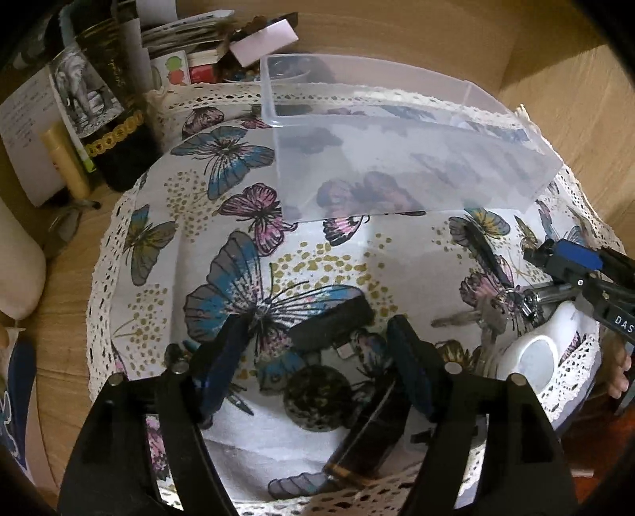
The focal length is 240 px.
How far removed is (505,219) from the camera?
17.4cm

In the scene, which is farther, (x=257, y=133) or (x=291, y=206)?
(x=257, y=133)

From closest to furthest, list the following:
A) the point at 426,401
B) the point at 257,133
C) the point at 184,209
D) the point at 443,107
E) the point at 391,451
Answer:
the point at 426,401
the point at 391,451
the point at 184,209
the point at 257,133
the point at 443,107

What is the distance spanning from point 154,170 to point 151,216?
5.4 centimetres

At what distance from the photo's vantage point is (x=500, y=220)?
6.80 inches

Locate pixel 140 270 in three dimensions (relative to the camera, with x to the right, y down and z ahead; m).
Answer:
(-0.113, 0.009, 0.126)

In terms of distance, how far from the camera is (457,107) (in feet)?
0.80

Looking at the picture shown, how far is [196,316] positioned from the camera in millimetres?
115

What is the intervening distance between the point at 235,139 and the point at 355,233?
0.14 meters

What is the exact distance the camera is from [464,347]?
0.382 ft

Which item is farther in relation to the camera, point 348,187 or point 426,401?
point 348,187

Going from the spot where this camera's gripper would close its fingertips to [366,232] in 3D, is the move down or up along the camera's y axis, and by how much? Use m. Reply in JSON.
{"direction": "up", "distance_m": 0.050}

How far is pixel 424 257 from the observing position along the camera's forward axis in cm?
14.6

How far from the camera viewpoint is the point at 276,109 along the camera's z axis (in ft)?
0.74

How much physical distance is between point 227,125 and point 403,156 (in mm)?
174

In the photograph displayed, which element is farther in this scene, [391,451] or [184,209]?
[184,209]

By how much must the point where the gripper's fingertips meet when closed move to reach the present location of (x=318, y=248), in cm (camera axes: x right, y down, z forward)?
(0.1, -4.0, 1.3)

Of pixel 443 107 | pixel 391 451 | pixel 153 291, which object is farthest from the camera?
pixel 443 107

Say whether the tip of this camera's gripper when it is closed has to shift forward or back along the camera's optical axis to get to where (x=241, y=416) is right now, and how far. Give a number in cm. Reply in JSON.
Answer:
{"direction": "back", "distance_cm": 3.7}

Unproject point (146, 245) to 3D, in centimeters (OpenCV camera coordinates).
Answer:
(-11.7, -0.8, 13.6)

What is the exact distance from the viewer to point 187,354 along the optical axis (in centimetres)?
10.0

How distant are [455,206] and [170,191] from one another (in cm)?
22.4

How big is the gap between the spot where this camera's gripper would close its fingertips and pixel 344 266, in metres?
0.03

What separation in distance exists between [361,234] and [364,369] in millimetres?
81

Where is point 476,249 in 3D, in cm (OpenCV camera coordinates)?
(11.7, -0.5, 15.3)

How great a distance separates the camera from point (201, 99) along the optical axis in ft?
0.64

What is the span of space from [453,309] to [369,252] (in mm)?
63
